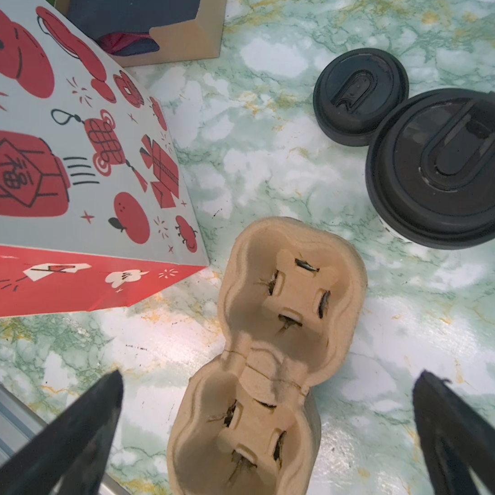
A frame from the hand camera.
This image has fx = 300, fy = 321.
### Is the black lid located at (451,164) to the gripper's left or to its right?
Right, I think.

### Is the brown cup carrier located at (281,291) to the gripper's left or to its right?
Right, I think.

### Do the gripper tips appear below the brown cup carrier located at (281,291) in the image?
Yes.

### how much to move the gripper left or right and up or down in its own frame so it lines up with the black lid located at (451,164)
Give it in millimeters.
To line the gripper up with the black lid located at (451,164) in its own frame, it should move 102 millimeters right and 39 millimeters up.

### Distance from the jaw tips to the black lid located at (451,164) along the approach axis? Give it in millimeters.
Around 96 millimeters forward.

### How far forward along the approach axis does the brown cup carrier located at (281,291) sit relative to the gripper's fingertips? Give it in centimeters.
The brown cup carrier located at (281,291): 14.8 centimeters.

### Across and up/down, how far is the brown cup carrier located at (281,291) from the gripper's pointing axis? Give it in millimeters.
Move the gripper 19 millimeters right and 83 millimeters down.

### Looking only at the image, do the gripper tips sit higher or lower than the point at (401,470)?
The gripper tips are higher in the image.

